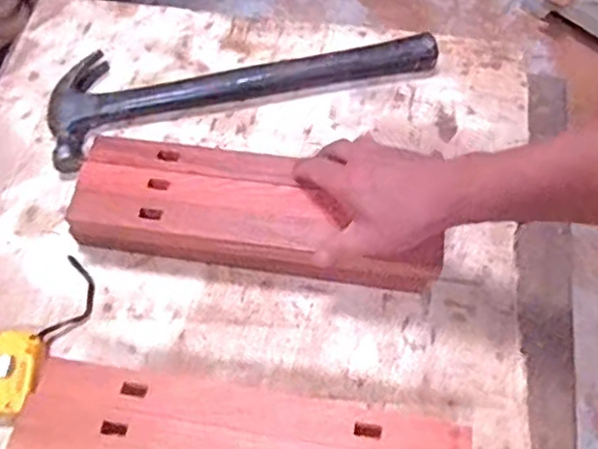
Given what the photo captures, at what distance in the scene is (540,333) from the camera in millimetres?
568

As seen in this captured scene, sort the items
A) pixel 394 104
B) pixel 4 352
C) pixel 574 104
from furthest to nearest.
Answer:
pixel 574 104
pixel 394 104
pixel 4 352

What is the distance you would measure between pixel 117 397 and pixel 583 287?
1.141 meters

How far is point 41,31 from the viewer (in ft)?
2.377

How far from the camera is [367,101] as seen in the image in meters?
0.665

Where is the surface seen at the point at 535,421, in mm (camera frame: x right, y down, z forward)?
(201, 167, 529)

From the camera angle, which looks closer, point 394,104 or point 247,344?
point 247,344

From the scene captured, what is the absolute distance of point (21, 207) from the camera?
621 mm

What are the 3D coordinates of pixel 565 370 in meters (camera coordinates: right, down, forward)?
(0.238, 0.130, 0.556)

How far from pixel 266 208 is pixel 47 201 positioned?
0.237 metres

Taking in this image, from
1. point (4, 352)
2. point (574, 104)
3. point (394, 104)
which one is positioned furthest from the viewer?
point (574, 104)

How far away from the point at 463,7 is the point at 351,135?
119.7 cm

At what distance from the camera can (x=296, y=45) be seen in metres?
0.701

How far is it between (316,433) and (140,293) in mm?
215

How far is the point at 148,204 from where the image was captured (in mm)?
548

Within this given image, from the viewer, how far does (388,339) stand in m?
0.548

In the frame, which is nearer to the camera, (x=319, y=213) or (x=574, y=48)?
(x=319, y=213)

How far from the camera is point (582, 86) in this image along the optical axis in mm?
1537

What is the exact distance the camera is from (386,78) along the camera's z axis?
0.669 m

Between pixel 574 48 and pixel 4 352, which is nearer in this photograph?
pixel 4 352

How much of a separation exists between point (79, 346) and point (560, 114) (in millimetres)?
542

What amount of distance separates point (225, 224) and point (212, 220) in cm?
1.3

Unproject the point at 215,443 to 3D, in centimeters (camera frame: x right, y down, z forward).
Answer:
(-6.1, 16.0, 45.5)
